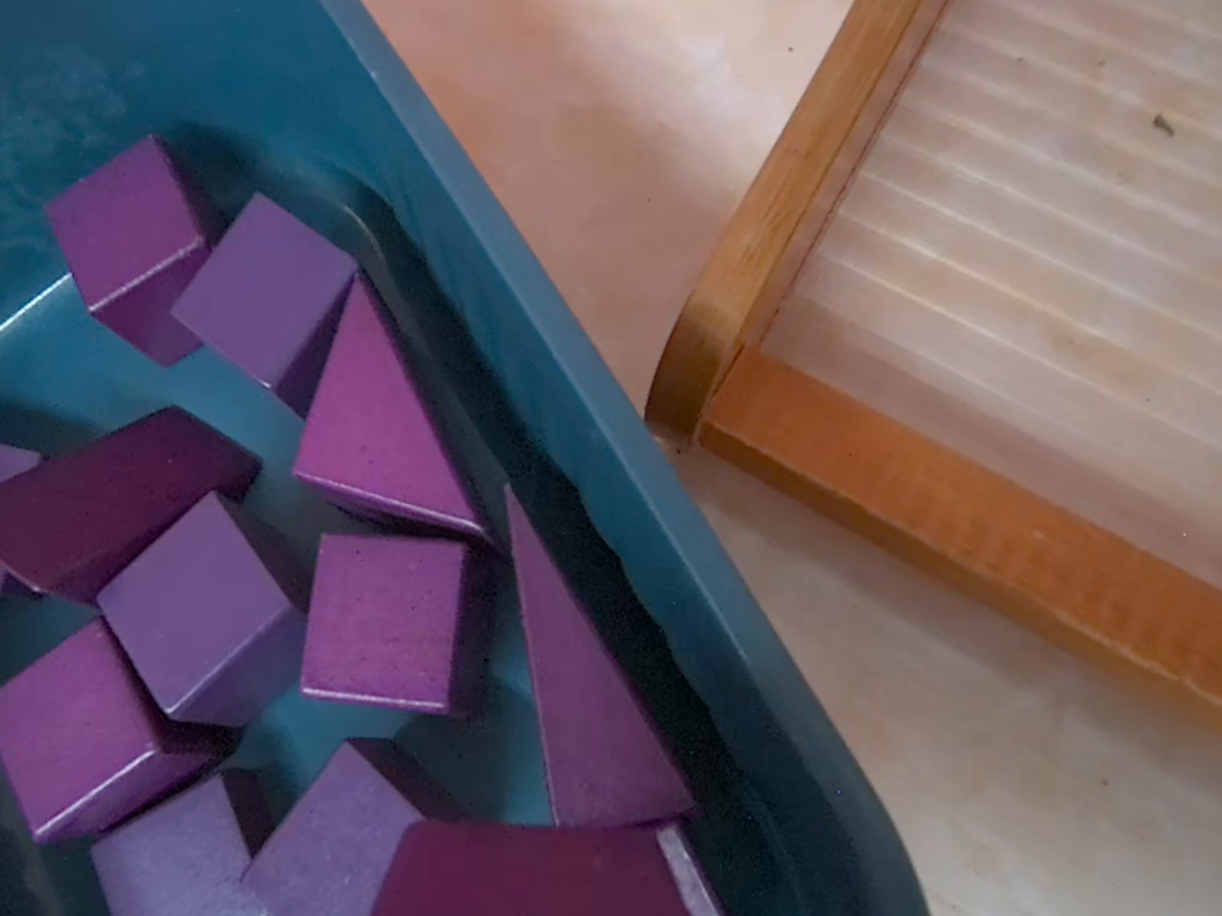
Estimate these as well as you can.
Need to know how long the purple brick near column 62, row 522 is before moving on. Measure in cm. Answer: 5.4 centimetres
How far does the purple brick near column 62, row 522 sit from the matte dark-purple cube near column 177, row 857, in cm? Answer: 6.5 centimetres
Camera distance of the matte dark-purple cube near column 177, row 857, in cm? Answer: 16.9 centimetres
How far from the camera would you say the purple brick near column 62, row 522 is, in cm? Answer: 17.5 centimetres
